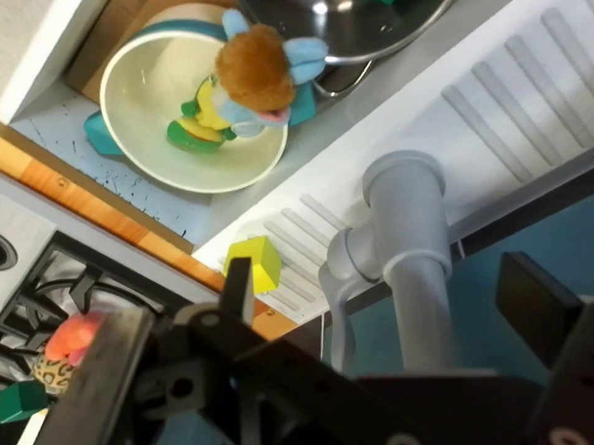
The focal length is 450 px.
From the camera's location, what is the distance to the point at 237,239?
33.2cm

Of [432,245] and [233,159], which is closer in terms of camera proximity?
[432,245]

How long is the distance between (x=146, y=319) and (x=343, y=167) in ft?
0.624

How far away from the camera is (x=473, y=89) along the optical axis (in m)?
0.238

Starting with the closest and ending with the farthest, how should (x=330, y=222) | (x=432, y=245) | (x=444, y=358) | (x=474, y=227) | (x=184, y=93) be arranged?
(x=444, y=358)
(x=432, y=245)
(x=474, y=227)
(x=330, y=222)
(x=184, y=93)

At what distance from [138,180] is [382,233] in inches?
8.02

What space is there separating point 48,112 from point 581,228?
1.111 ft

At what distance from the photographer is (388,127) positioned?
25.8 centimetres

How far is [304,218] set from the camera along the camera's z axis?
31.2 cm

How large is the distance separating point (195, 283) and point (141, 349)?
264 mm

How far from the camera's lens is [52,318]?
0.376 metres

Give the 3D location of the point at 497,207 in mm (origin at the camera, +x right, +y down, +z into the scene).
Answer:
(121, -9, 272)

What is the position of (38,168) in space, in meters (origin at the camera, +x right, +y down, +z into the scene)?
(-0.171, -0.036, 0.304)

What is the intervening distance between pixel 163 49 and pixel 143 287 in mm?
174

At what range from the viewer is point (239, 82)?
0.238 meters

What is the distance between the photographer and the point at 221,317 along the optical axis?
4.52 inches

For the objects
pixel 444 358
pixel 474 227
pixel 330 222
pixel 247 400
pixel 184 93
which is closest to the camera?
pixel 247 400

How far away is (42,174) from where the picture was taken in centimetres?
30.7

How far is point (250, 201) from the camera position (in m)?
0.317

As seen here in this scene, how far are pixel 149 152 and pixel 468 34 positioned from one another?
0.230 m

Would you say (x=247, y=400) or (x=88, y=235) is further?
(x=88, y=235)

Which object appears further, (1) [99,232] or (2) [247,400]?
(1) [99,232]

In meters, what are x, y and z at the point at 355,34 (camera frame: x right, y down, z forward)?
(0.036, -0.114, 0.276)
